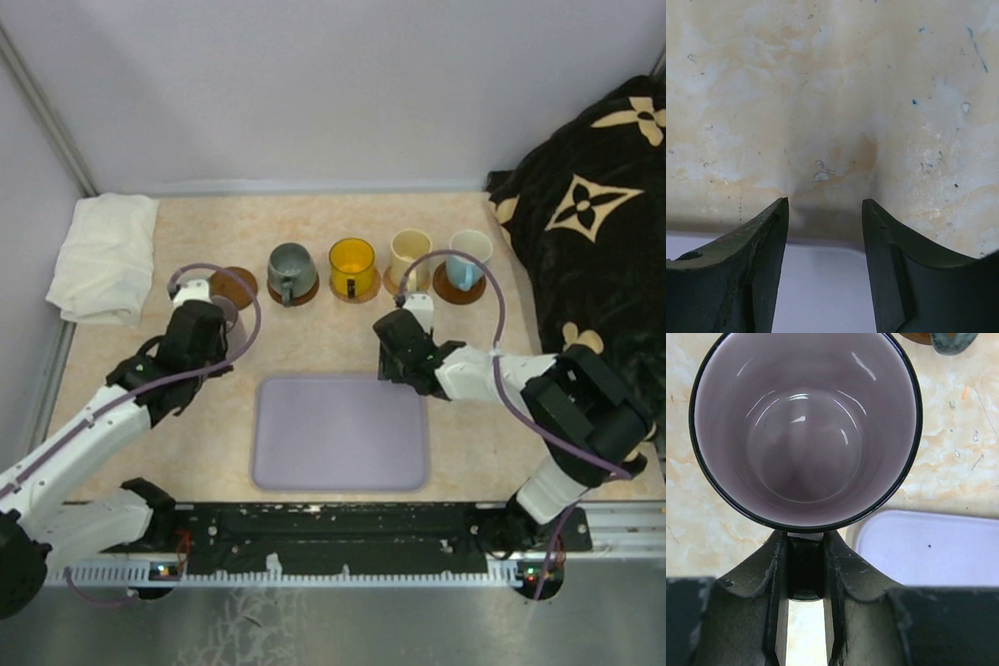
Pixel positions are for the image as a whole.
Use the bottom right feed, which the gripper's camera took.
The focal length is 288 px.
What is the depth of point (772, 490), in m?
0.155
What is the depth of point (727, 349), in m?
0.107
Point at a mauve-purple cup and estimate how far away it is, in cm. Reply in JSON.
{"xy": [805, 425], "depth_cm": 15.2}
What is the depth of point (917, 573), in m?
0.271
